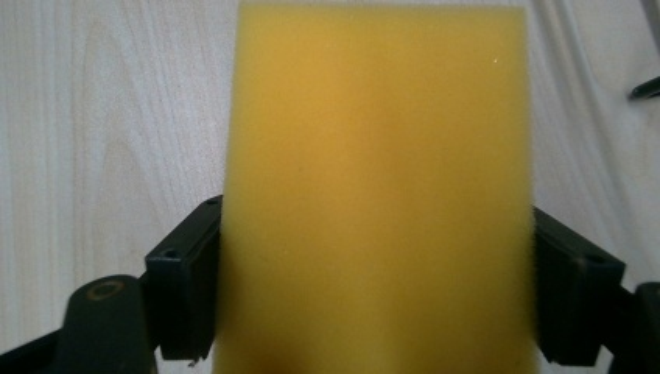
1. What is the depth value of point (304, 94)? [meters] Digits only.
0.073
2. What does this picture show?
It shows a yellow foam-like block between two black gripper fingers, above a pale wood-grain surface.
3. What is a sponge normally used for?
A sponge is normally used for wiping and cleaning surfaces or dishes.
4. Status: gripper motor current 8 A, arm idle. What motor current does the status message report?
8 A
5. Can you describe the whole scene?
A yellow, rectangular, sponge-like block sits in the middle of the view, between the black fingers of a gripper. Behind it is a pale surface with a wood-grain pattern. Part of a dark, pointed object shows at the right edge.
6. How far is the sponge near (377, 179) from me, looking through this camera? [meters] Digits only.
0.071
